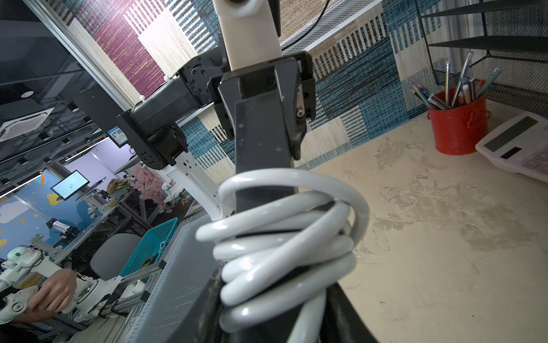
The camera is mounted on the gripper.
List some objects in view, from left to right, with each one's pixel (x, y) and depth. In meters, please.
- gray chair: [110, 259], 1.081 m
- teal plastic basket: [154, 242], 1.227 m
- red bucket: [457, 131], 0.417 m
- pen: [466, 89], 0.353 m

